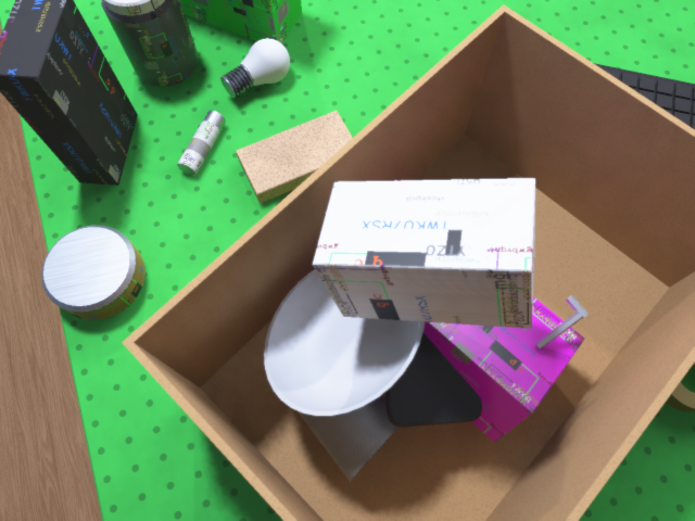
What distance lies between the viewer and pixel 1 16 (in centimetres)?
67.0

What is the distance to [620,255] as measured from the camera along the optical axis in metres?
0.549

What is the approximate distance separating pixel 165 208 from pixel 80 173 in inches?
3.52

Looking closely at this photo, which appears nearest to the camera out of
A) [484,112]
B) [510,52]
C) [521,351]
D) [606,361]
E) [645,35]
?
[521,351]

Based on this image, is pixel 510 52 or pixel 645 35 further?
pixel 645 35

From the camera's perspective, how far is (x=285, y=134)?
0.583 meters

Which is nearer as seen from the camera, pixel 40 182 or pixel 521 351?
pixel 521 351

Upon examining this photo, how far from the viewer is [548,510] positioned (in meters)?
0.345

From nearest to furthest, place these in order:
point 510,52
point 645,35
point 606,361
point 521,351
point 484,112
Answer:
point 521,351 < point 510,52 < point 606,361 < point 484,112 < point 645,35

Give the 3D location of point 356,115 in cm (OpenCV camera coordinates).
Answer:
(1.0, -15.8, 61.5)

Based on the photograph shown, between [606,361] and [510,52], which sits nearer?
[510,52]

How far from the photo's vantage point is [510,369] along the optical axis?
1.387ft

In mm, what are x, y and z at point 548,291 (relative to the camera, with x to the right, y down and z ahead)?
(191, 29, 535)

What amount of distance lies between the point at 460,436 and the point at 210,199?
0.333 meters

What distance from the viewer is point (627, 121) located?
43.6cm

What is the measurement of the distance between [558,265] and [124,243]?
410mm

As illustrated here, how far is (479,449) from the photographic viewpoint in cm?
48.2

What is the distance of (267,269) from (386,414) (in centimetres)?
14.3

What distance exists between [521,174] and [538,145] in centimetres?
5.2

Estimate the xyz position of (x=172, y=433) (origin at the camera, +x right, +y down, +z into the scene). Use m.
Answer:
(-0.152, 0.150, 0.490)

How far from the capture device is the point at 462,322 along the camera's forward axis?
371mm

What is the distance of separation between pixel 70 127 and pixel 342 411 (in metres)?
0.341

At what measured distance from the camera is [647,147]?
439 millimetres
